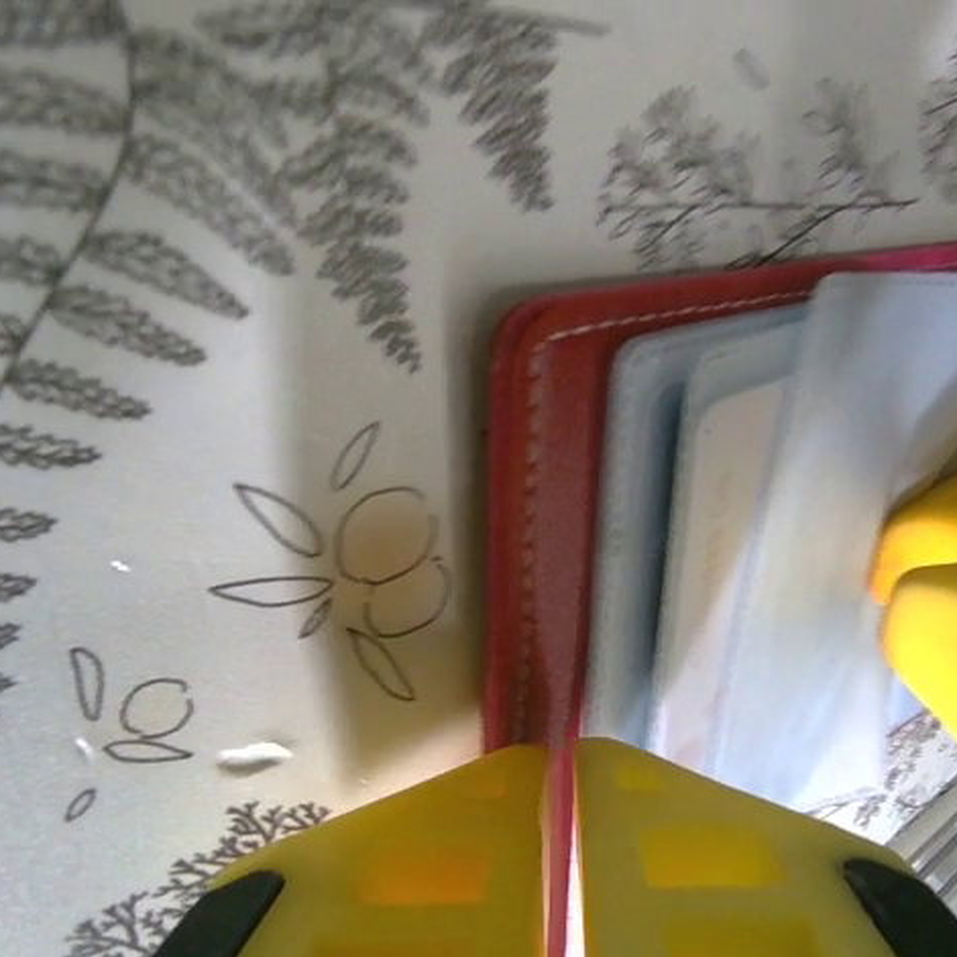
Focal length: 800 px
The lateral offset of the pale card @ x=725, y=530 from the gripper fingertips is 21 millimeters right.
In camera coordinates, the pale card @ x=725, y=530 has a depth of 103 millimeters.
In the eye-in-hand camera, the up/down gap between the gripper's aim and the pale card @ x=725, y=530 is 22 millimeters up.
